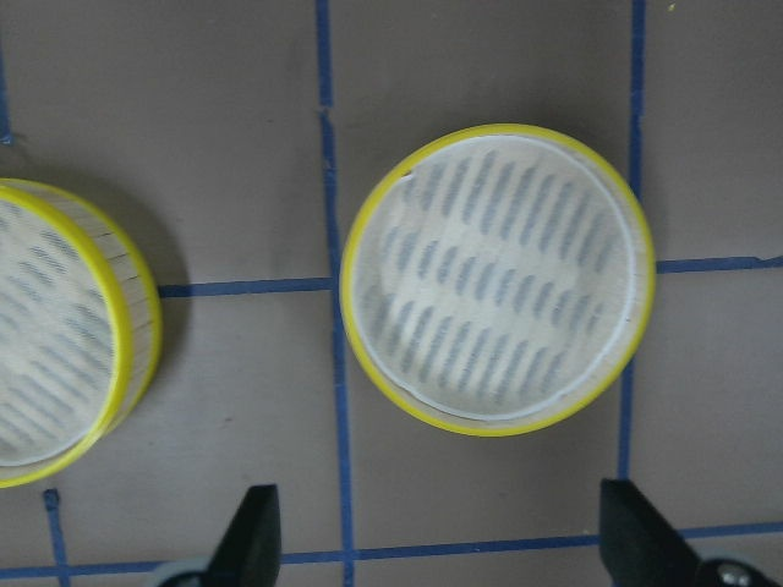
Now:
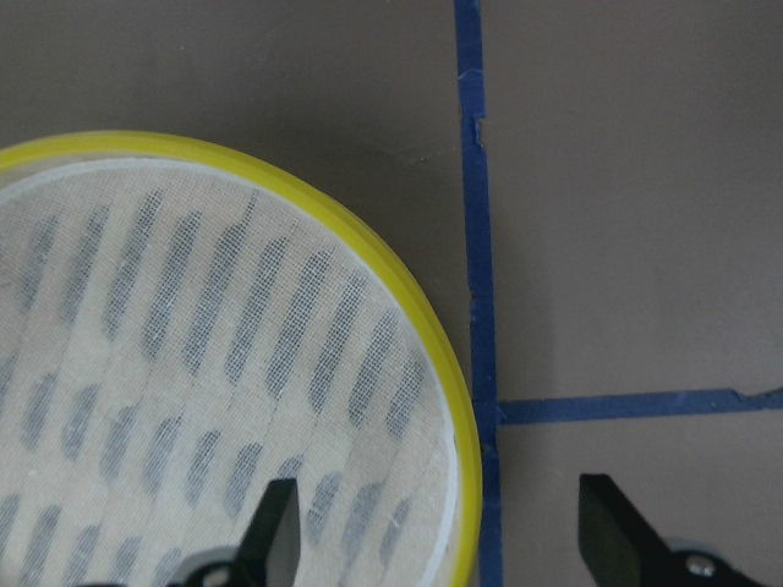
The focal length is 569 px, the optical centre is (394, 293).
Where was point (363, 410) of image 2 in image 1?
[585, 258]
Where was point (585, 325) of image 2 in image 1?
[685, 223]
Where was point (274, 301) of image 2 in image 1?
[546, 205]
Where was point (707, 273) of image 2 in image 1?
[745, 197]
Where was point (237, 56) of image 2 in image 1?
[522, 84]
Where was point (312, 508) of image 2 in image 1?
[557, 307]
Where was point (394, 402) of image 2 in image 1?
[600, 255]
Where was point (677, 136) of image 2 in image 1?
[734, 128]
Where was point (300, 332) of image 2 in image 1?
[557, 220]
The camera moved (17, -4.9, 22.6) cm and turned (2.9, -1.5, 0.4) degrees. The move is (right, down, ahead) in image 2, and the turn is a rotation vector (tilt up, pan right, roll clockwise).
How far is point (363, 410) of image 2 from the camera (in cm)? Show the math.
Match in image 1: (585, 258)
Lens distortion: small
Corrected for the turn = (585, 258) rotated by (-2.9, 1.5, -0.4) degrees = (601, 285)
Parallax in x = 601 − 363 = 238 px
Pixels from centre = 601 − 394 = 207 px
Depth = (focal length × move right − pixels from centre × move ahead) ÷ parallax = (569 × 17 − 207 × 22.6) ÷ 238 = (9673 − 4678.2) ÷ 238 = 4994.8 ÷ 238 = 21.0 cm
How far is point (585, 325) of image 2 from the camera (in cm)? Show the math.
Match in image 1: (685, 223)
Lens distortion: small
Corrected for the turn = (685, 223) rotated by (-2.9, 1.5, -0.4) degrees = (702, 249)
Parallax in x = 702 − 585 = 117 px
Pixels from centre = 702 − 394 = 308 px
Depth = (focal length × move right − pixels from centre × move ahead) ÷ parallax = (569 × 17 − 308 × 22.6) ÷ 117 = (9673 − 6960.8) ÷ 117 = 2712.2 ÷ 117 = 23.2 cm
